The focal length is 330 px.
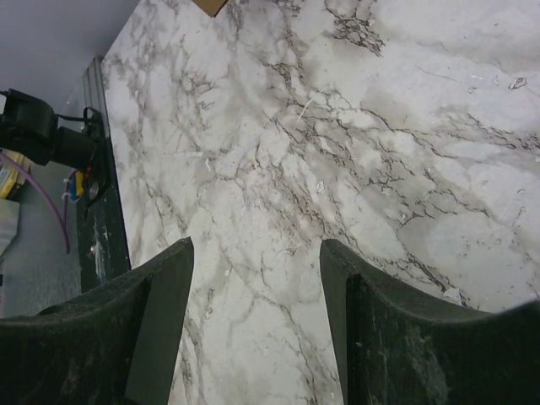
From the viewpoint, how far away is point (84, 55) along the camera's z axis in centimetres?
73.3

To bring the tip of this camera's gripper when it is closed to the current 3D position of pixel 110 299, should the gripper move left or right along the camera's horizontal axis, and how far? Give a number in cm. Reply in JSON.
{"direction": "left", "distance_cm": 3.3}

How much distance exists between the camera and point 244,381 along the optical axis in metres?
0.276

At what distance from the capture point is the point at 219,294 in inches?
12.49

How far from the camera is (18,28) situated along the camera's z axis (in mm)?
654

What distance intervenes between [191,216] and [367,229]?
0.686 ft

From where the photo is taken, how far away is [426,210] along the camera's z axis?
0.216 meters

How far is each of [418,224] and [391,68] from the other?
0.411ft

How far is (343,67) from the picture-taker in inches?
11.31

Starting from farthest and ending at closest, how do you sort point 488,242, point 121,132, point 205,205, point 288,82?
point 121,132 > point 205,205 > point 288,82 > point 488,242

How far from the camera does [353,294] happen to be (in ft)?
0.312

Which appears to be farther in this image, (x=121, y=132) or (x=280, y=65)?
(x=121, y=132)

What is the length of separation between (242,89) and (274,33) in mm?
68

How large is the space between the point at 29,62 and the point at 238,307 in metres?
0.751

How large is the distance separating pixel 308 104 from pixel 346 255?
0.214 m

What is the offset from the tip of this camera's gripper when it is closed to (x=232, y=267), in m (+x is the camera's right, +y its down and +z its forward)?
(-0.030, 0.042, 0.166)

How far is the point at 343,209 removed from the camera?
255mm

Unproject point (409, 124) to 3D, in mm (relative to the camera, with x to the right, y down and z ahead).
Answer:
(99, -57, 237)

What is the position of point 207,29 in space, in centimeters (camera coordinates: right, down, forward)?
(-8.7, -23.9, 45.2)

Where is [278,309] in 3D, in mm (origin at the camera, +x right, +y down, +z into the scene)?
(6, 86, 270)

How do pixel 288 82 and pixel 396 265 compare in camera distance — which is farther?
pixel 288 82

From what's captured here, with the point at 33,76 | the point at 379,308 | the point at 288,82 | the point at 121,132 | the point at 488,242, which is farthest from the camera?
the point at 33,76

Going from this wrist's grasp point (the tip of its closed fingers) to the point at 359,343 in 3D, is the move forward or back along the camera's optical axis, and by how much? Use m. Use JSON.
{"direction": "back", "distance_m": 0.058}

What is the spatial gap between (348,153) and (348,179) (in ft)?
0.070

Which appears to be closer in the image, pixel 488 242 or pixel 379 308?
pixel 379 308

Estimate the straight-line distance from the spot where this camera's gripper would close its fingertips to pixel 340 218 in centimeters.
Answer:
12.1

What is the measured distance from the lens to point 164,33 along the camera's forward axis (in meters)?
0.538
